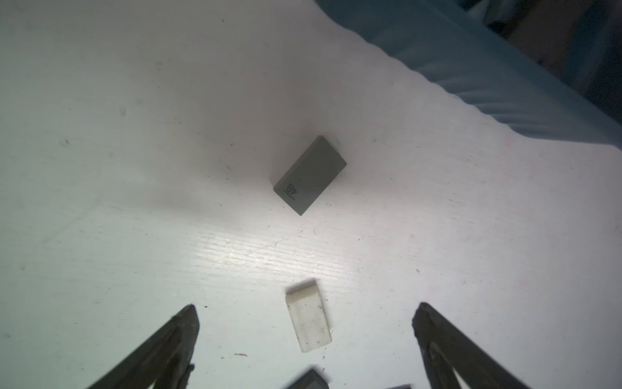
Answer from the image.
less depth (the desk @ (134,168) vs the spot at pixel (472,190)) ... The desk @ (134,168)
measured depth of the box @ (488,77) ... 10 cm
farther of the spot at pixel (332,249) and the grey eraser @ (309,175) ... The spot at pixel (332,249)
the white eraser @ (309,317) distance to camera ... 16 cm
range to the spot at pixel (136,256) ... 14 cm
